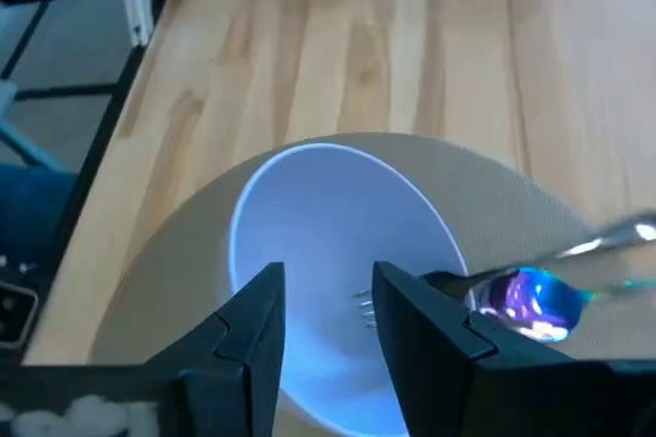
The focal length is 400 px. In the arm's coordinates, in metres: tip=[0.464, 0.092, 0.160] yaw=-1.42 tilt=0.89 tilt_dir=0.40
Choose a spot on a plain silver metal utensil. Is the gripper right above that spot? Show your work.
Plain silver metal utensil: at (623, 232)
Spot straight below the gripper: (390, 363)
Offset right in the image ≈ 0.153 m
Offset up in the image ≈ 0.073 m
Image right, in the arm's axes = (cos(yaw), sin(yaw)) = (cos(-1.42), sin(-1.42)) = (0.150, -0.989)
Image up, in the arm's axes = (-sin(yaw), cos(yaw)) = (0.989, 0.150)
Move = offset right * image right + offset up * image up = 0.153 * (0.150, -0.989) + 0.073 * (0.989, 0.150) = (0.095, -0.140) m
Target = tip + move = (0.464, 0.092) + (0.095, -0.140) = (0.559, -0.048) m
Length of the move = sqrt(0.095^2 + (-0.140)^2) = 0.169 m
Lined up (within 0.02 m)? 0.169 >= 0.02, so no
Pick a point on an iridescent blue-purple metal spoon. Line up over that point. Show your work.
Iridescent blue-purple metal spoon: at (535, 299)
Spot straight below the gripper: (390, 363)
Offset right in the image ≈ 0.084 m
Offset up in the image ≈ 0.028 m
Image right, in the arm's axes = (cos(yaw), sin(yaw)) = (cos(-1.42), sin(-1.42)) = (0.150, -0.989)
Image up, in the arm's axes = (-sin(yaw), cos(yaw)) = (0.989, 0.150)
Move = offset right * image right + offset up * image up = 0.084 * (0.150, -0.989) + 0.028 * (0.989, 0.150) = (0.040, -0.079) m
Target = tip + move = (0.464, 0.092) + (0.040, -0.079) = (0.504, 0.013) m
Length of the move = sqrt(0.040^2 + (-0.079)^2) = 0.089 m
Lined up before moving (within 0.02 m)? 0.089 >= 0.02, so no
